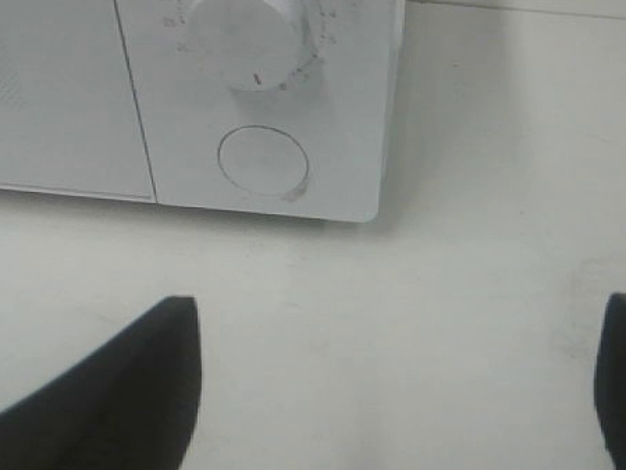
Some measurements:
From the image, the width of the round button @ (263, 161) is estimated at 3 cm.
